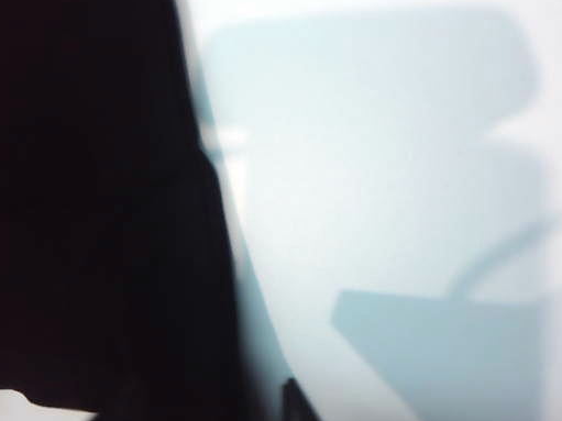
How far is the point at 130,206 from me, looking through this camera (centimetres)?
approx. 16.1 cm
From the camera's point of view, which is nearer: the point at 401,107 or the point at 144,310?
the point at 401,107
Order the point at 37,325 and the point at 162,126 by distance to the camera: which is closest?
the point at 162,126
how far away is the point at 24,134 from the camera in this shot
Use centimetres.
approx. 17.2 cm
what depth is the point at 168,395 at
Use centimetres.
approx. 16.4 cm
